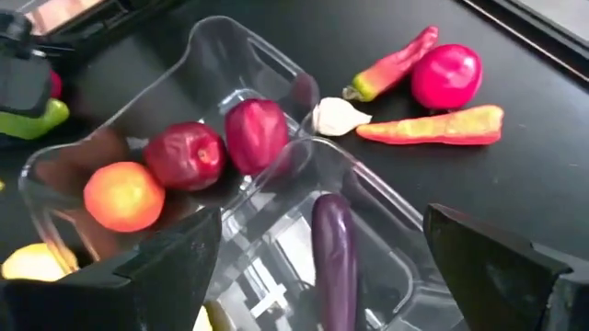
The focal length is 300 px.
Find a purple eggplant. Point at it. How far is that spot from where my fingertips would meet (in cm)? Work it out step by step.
Where the fingertips would meet: at (330, 218), depth ≈ 10.9 cm
Purple eggplant: at (336, 253), depth ≈ 28.0 cm
Ahead = object depth - fingertip depth = 28.0 - 10.9 = 17.1 cm
Right of the fingertips ≈ 2.2 cm
Down from the fingertips ≈ 6.2 cm
Straight-line distance = √(ahead² + right² + down²) = √(17.1² + 2.2² + 6.2²) = 18.3 cm
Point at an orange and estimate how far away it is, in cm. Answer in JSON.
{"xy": [123, 195], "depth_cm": 29.8}
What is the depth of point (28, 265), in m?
0.31
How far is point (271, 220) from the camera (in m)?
0.33
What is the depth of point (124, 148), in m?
0.34
